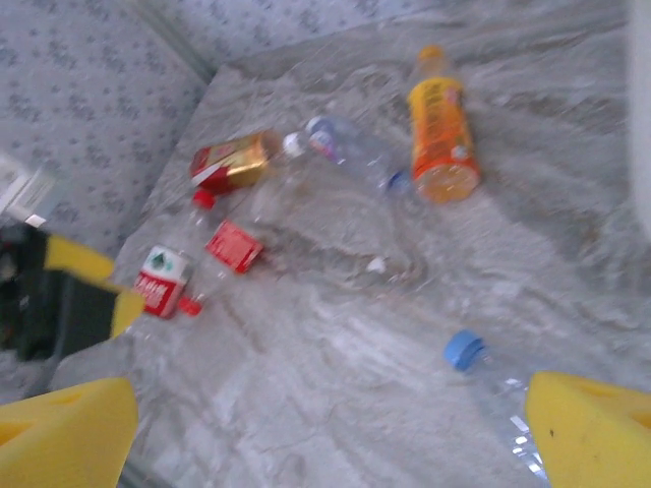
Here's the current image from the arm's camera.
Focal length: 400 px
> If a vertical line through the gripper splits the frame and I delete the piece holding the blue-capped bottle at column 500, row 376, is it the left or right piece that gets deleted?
Right.
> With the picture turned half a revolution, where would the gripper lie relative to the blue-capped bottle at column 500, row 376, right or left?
Right.
